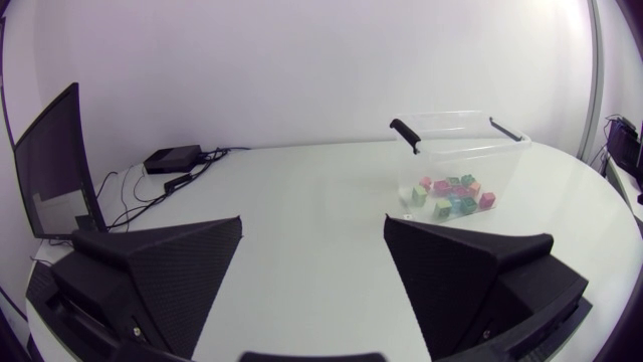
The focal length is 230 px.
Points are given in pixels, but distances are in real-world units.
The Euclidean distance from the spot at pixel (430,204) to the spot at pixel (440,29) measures 22.6 in.
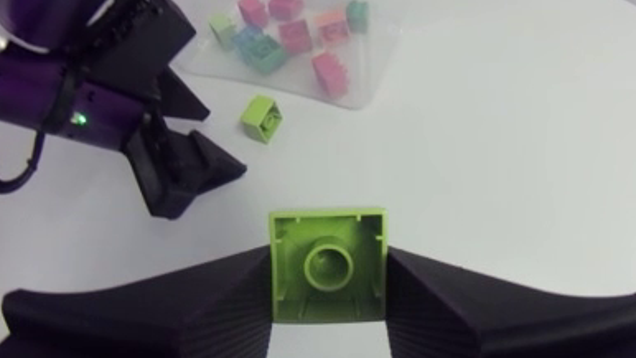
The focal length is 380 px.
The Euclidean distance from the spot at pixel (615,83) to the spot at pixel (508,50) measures 5.4 in.
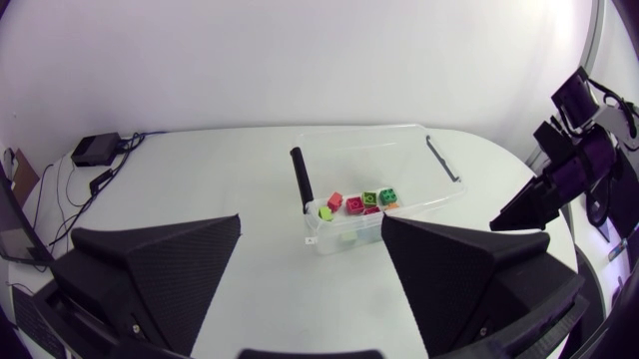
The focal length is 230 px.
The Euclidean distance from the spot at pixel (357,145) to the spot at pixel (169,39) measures 21.5 in.
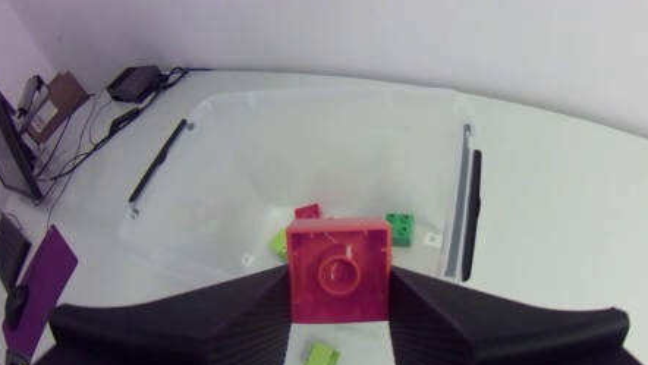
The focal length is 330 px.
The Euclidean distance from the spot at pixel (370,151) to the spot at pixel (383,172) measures 1.1 in.
